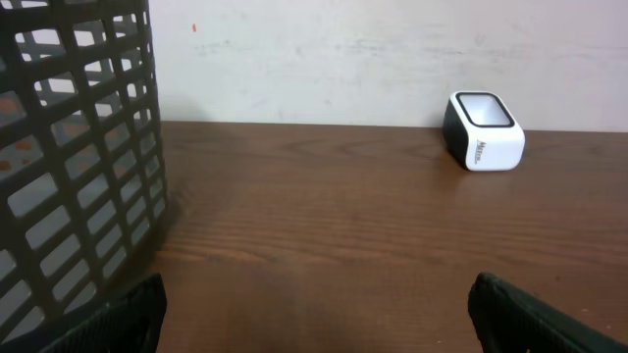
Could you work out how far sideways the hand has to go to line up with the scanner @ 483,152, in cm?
For the fingers to line up with the scanner @ 483,152, the hand should shift 24.0 centimeters right.
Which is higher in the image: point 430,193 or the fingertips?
Point 430,193 is higher in the image.
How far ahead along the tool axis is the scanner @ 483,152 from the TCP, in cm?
Moving straight along its axis, the tool tip reaches the level of the scanner @ 483,152 after 35.6 centimeters.
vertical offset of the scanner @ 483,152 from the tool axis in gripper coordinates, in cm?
The TCP, moving up or down in the end effector's frame to center on the scanner @ 483,152, needs to go 9.7 centimeters down.
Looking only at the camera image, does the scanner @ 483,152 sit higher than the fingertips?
Yes.
